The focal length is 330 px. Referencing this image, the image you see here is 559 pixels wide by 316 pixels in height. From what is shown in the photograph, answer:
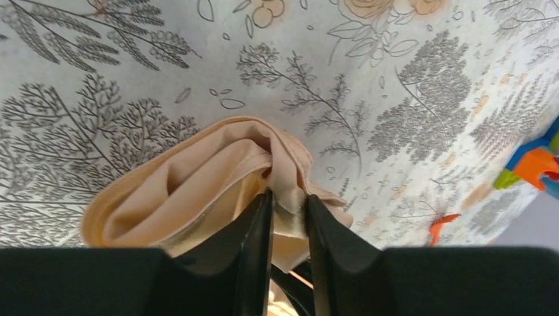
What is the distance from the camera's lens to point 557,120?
0.40 metres

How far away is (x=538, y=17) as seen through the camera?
0.731ft

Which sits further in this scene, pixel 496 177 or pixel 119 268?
pixel 496 177

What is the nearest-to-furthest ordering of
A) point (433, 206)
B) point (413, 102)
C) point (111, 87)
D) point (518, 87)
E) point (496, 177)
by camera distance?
1. point (111, 87)
2. point (413, 102)
3. point (518, 87)
4. point (433, 206)
5. point (496, 177)

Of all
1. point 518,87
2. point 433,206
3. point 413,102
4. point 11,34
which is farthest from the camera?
point 433,206

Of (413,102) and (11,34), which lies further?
(413,102)

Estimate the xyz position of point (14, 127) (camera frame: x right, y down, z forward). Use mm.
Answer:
(-79, -9, 100)

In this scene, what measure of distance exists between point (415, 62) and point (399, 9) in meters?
0.04

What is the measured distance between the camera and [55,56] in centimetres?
9.5

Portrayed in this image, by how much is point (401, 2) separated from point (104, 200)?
153mm

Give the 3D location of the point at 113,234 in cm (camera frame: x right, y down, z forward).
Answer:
(-6.1, 2.8, 12.3)

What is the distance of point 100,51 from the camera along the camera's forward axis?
0.10 m

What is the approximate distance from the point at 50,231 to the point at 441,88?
22.4cm

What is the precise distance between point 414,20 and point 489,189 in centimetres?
35.8

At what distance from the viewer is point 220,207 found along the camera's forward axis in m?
0.12

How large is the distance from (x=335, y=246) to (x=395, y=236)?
0.925 feet

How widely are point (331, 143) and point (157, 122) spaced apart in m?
0.10

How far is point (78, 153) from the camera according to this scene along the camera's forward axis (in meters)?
0.12

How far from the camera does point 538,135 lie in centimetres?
39.7

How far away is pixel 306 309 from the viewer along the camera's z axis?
0.16m

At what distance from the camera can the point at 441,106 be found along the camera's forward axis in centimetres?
22.5

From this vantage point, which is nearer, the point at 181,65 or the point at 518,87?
the point at 181,65

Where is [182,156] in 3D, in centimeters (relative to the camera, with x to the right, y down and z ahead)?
(-3.7, -0.1, 12.8)
